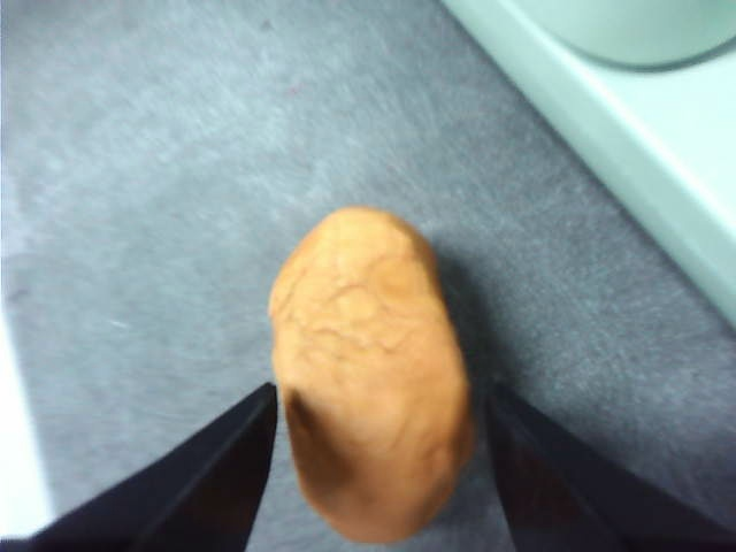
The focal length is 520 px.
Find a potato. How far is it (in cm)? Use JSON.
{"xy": [368, 368], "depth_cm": 10.7}
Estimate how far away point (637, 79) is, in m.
0.128
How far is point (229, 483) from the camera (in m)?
0.093
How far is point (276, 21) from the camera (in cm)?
24.1
